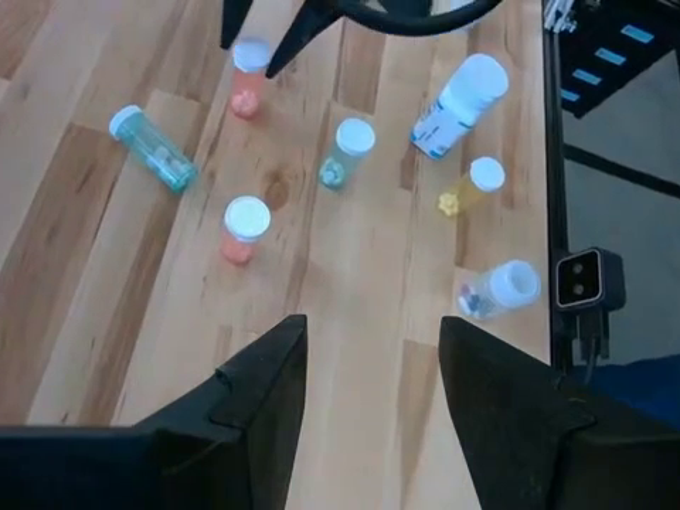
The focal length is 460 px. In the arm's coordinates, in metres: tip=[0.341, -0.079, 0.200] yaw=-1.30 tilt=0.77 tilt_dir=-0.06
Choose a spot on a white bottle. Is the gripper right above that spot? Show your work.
White bottle: pixel (476, 85)
Spot straight below the gripper: (258, 402)
Gap right in the picture ≈ 0.137 m
Gap up in the picture ≈ 0.225 m
Picture right, in the arm's axes = (cos(yaw), sin(yaw)) = (cos(-1.30), sin(-1.30)) = (0.267, -0.964)
Picture up, in the arm's axes = (-sin(yaw), cos(yaw)) = (0.964, 0.267)
Move = gap right × picture right + gap up × picture up = 0.137 × (0.267, -0.964) + 0.225 × (0.964, 0.267) = (0.253, -0.072) m
New position = tip + move = (0.341, -0.079) + (0.253, -0.072) = (0.594, -0.151) m
Length of the move = √(0.253² + (-0.072)²) = 0.263 m
Lined up (within 0.02 m)? 0.263 ≥ 0.02, so no
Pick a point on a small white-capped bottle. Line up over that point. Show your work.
Small white-capped bottle: pixel (505, 289)
Spot straight below the gripper: (258, 402)
Gap right in the picture ≈ 0.160 m
Gap up in the picture ≈ 0.074 m
Picture right, in the arm's axes = (cos(yaw), sin(yaw)) = (cos(-1.30), sin(-1.30)) = (0.267, -0.964)
Picture up, in the arm's axes = (-sin(yaw), cos(yaw)) = (0.964, 0.267)
Move = gap right × picture right + gap up × picture up = 0.160 × (0.267, -0.964) + 0.074 × (0.964, 0.267) = (0.114, -0.134) m
New position = tip + move = (0.341, -0.079) + (0.114, -0.134) = (0.455, -0.213) m
Length of the move = √(0.114² + (-0.134)²) = 0.176 m
Lined up to begin with (within 0.02 m)? 0.176 ≥ 0.02, so no
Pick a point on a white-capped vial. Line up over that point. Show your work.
White-capped vial: pixel (354, 139)
Spot straight below the gripper: (258, 402)
Gap right in the picture ≈ 0.047 m
Gap up in the picture ≈ 0.171 m
Picture right, in the arm's axes = (cos(yaw), sin(yaw)) = (cos(-1.30), sin(-1.30)) = (0.267, -0.964)
Picture up, in the arm's axes = (-sin(yaw), cos(yaw)) = (0.964, 0.267)
Move = gap right × picture right + gap up × picture up = 0.047 × (0.267, -0.964) + 0.171 × (0.964, 0.267) = (0.177, 0.000) m
New position = tip + move = (0.341, -0.079) + (0.177, 0.000) = (0.518, -0.079) m
Length of the move = √(0.177² + 0.000²) = 0.177 m
Lined up to begin with (within 0.02 m)? 0.177 ≥ 0.02, so no
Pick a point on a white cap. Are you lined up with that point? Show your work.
White cap: pixel (247, 214)
Spot straight below the gripper: (258, 402)
Gap right in the picture ≈ -0.022 m
Gap up in the picture ≈ 0.103 m
Picture right, in the arm's axes = (cos(yaw), sin(yaw)) = (cos(-1.30), sin(-1.30)) = (0.267, -0.964)
Picture up, in the arm's axes = (-sin(yaw), cos(yaw)) = (0.964, 0.267)
Move = gap right × picture right + gap up × picture up = -0.022 × (0.267, -0.964) + 0.103 × (0.964, 0.267) = (0.093, 0.049) m
New position = tip + move = (0.341, -0.079) + (0.093, 0.049) = (0.434, -0.030) m
Length of the move = √(0.093² + 0.049²) = 0.105 m
Lined up (within 0.02 m)? 0.105 ≥ 0.02, so no
